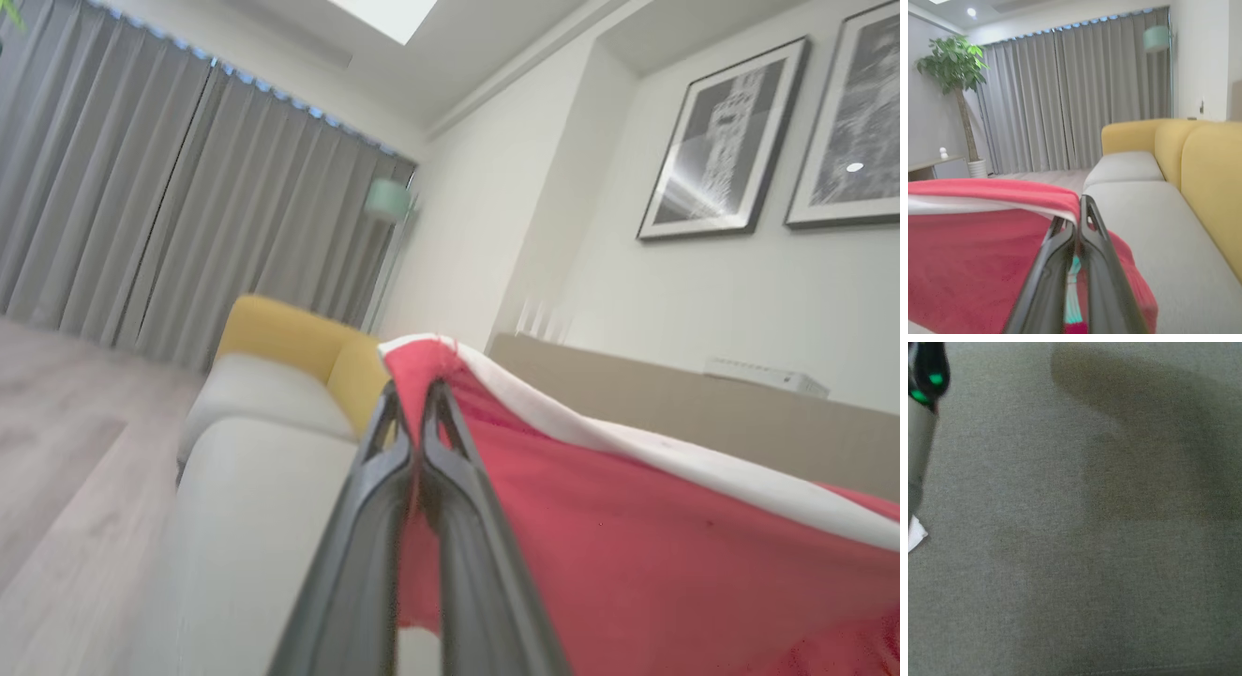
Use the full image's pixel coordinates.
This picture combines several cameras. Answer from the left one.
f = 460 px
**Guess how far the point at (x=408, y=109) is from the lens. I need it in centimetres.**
roughly 346.8 centimetres

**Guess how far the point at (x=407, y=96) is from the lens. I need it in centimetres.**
roughly 331.1 centimetres

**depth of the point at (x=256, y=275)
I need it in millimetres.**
roughly 3209 millimetres

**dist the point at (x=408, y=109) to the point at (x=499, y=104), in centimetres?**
roughly 109.5 centimetres

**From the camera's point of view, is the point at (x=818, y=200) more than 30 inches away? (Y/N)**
Y

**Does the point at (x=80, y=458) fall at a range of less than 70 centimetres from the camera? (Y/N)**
N

